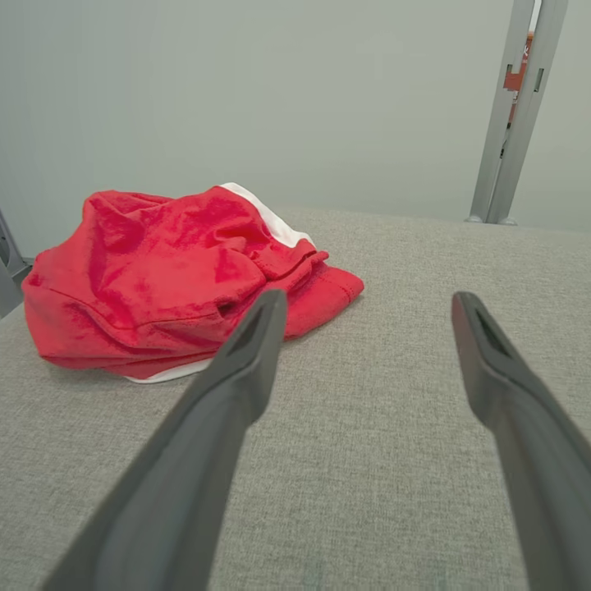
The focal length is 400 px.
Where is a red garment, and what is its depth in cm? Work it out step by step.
Location: (176, 271)
Opposite edges: (24, 294), (348, 272)
Apparent size = sqrt((348 - 24)**2 + (294 - 272)**2) = 325 px
Actual size ~ 19.7 cm
Distance from the camera = focal length * actual size / apparent size = 400 * 19.7 / 325 = 24.2 cm
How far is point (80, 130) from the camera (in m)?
0.706
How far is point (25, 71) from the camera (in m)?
0.653
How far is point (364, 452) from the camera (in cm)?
20.0
